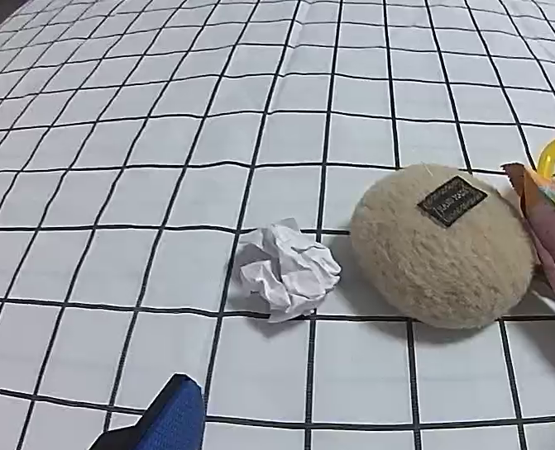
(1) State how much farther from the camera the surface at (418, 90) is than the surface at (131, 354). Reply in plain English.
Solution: By about 11.6 cm.
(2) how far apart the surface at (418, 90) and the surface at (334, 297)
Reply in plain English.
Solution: About 17.3 cm apart.
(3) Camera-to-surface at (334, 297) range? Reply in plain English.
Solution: Approximately 20.9 cm.
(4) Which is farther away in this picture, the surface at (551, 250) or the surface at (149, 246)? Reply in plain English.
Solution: I'd go with the surface at (149, 246).
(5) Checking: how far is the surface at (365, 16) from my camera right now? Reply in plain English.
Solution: It's roughly 40.2 cm from the lens.
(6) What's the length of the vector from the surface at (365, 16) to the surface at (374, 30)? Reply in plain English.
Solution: They're about 3.1 cm apart.
